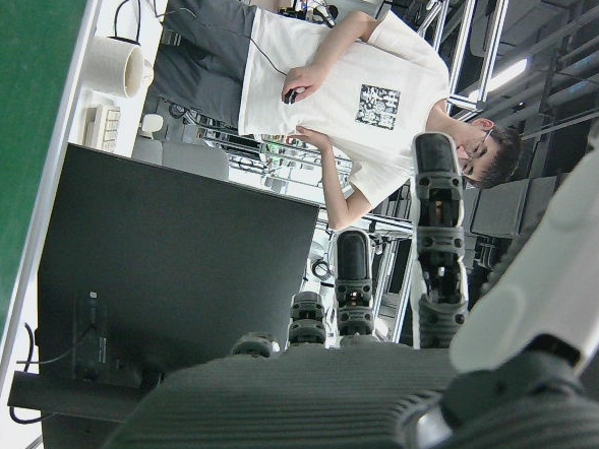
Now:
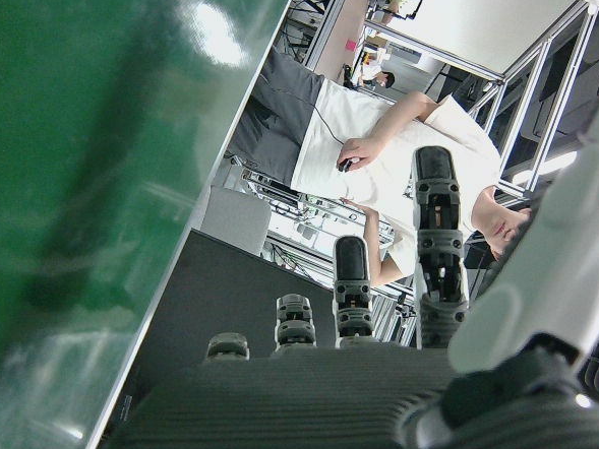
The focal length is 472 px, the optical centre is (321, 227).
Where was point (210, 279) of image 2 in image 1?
[153, 204]
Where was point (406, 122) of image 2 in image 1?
[348, 44]
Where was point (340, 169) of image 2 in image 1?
[285, 101]
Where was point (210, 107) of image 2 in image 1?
out of view
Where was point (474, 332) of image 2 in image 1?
on the gripper
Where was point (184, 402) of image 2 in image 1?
on the gripper
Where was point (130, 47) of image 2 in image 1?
out of view
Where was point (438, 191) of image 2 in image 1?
moved
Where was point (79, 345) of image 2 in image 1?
out of view
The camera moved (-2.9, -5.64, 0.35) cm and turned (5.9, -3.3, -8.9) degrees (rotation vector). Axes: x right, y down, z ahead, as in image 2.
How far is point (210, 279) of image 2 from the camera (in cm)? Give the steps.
Same point in image 1: (153, 204)
Lens distortion: small
Without the rotation = (153, 204) rotated by (-5.9, 3.3, 8.9) degrees = (185, 229)
Shift in y = 229 - 279 = -50 px
Pixels from centre = 229 - 227 = 2 px
Depth = (focal length × move down - pixels from centre × move ahead) / shift = (472 × (-5.64) - 2 × 0.35) / (-50) = (-2662.08 - 0.7) / (-50) = -2662.78 / (-50) = 53.3 cm
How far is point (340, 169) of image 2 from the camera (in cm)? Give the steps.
Same point in image 1: (285, 101)
Lens distortion: small
Without the rotation = (285, 101) rotated by (-5.9, 3.3, 8.9) degrees = (328, 150)
Shift in y = 150 - 169 = -19 px
Pixels from centre = 150 - 227 = -77 px
Depth = (focal length × move down - pixels from centre × move ahead) / shift = (472 × (-5.64) - (-77) × 0.35) / (-19) = (-2662.08 - (-26.95)) / (-19) = -2635.13 / (-19) = 138.7 cm
